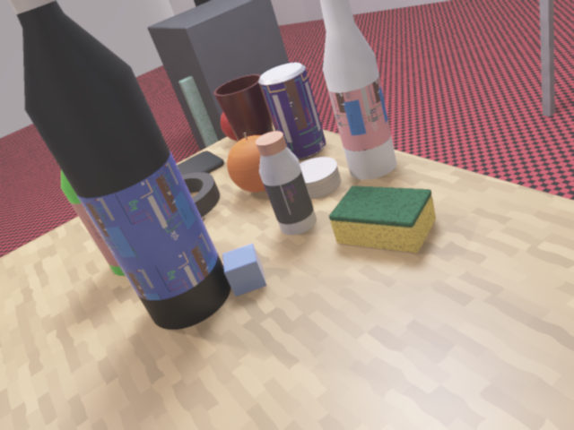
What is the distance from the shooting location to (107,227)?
1.378 ft

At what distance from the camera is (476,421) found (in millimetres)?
318

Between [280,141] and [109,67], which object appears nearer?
[109,67]

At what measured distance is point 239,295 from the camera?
0.494 m

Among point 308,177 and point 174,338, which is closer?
point 174,338

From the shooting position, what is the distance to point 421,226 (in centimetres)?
47.1

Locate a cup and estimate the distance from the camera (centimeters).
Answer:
(245, 107), 70.7 centimeters

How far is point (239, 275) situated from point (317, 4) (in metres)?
4.494

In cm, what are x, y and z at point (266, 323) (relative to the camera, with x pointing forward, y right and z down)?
(45.0, -1.8, 9.9)

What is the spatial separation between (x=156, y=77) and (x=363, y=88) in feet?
14.414

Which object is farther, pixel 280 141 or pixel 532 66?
pixel 532 66

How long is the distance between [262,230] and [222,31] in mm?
1622

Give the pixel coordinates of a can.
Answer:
(293,108)

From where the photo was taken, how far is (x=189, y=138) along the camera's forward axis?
293.6 centimetres

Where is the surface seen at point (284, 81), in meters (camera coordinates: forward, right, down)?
(0.644, -0.003, -0.174)

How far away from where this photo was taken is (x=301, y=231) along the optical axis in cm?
55.4

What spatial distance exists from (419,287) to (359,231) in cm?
8.6

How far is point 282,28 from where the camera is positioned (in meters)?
4.768

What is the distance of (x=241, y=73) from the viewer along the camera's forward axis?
6.886 feet
